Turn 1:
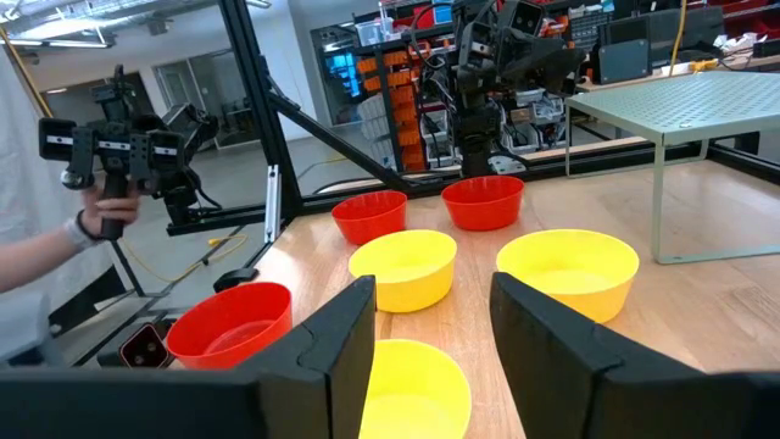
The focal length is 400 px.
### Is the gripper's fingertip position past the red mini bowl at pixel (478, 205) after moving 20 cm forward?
No.

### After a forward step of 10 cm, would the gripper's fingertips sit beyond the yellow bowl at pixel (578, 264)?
No.

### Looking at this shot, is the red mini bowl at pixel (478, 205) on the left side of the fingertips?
No.

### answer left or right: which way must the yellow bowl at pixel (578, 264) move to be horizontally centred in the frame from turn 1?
Left.

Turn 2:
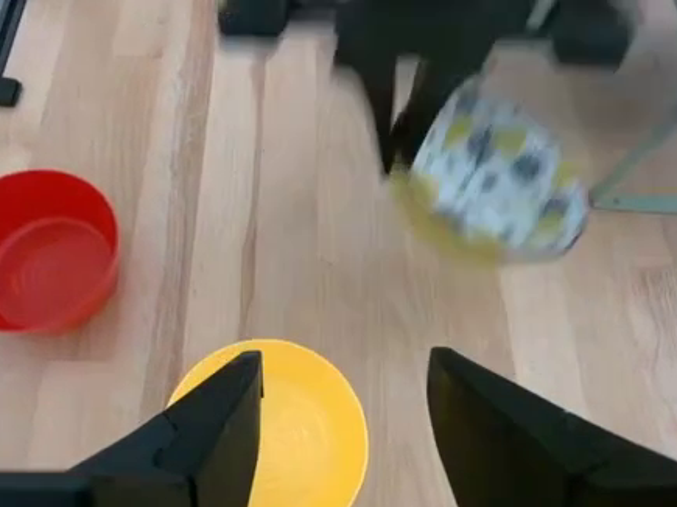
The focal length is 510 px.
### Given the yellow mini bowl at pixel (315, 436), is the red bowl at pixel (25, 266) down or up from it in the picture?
Up.

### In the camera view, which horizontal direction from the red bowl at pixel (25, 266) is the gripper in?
Right.

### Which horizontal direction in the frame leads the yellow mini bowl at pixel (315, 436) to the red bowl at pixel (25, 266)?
Left.

